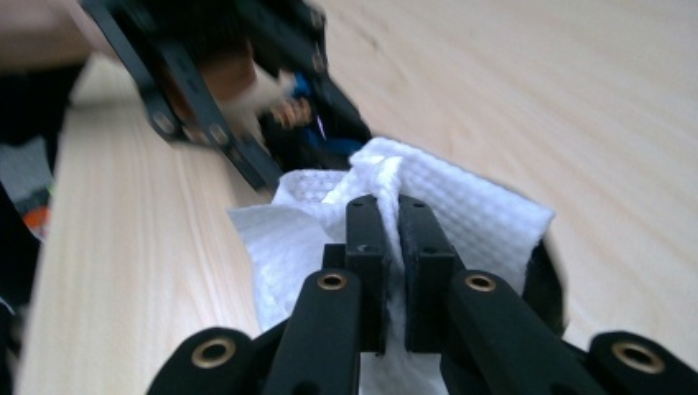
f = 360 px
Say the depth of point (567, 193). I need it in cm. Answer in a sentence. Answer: It's about 19.0 cm away.
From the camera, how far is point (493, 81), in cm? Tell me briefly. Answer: Estimated at 26.4 cm.
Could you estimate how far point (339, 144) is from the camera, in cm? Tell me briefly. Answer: Roughly 16.7 cm from the viewpoint.
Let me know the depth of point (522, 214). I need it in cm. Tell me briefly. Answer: About 9.2 cm from the camera.
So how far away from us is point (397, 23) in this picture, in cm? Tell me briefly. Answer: 34.4 cm, roughly.
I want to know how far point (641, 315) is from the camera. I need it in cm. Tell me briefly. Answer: Roughly 14.6 cm from the viewpoint.
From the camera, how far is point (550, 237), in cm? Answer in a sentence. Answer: It's about 17.3 cm away.
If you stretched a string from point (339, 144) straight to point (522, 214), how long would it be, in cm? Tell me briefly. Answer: About 9.4 cm apart.
